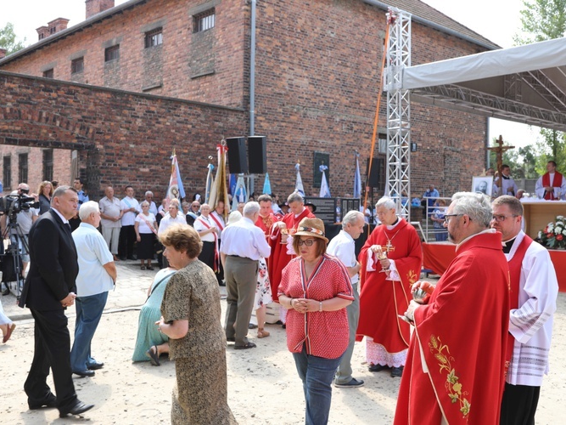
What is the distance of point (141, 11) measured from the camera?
20.1 m

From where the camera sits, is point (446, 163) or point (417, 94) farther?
point (446, 163)

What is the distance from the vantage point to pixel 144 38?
66.3ft

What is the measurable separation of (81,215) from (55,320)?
4.94 feet

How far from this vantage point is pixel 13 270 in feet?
32.6

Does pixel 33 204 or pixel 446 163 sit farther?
pixel 446 163

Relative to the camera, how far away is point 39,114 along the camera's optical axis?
13.5 meters

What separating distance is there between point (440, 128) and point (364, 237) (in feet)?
33.8

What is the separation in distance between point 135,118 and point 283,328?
8.77 m

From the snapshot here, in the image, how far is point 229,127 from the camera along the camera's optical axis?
16.7 meters

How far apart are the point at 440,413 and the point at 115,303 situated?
25.7 ft

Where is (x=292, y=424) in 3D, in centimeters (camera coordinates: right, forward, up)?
(8, 473, -178)

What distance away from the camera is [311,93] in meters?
18.5

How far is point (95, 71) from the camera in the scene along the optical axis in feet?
74.4

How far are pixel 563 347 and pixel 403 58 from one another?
15211mm

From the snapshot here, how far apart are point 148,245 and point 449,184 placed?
566 inches

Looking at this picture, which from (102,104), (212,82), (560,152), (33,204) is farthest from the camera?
(560,152)

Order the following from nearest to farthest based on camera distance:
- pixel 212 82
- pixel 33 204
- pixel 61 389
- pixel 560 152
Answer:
pixel 61 389 < pixel 33 204 < pixel 212 82 < pixel 560 152

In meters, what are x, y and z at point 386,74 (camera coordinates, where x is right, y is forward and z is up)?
(2.63, 14.25, 3.50)

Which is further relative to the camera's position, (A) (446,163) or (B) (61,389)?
(A) (446,163)

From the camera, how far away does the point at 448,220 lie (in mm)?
3233

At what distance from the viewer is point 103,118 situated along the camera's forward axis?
14.5 m

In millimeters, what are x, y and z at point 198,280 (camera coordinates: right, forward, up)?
(-532, 3547, -423)
